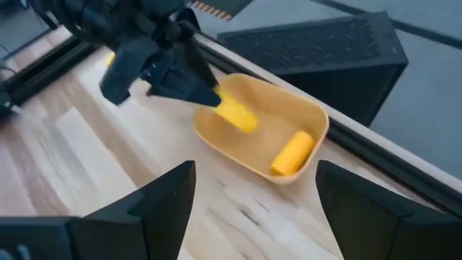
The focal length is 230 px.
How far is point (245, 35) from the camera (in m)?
0.84
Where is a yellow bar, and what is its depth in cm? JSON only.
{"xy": [234, 115], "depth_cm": 30.2}
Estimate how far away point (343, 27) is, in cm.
77.8
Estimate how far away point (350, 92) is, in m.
0.77
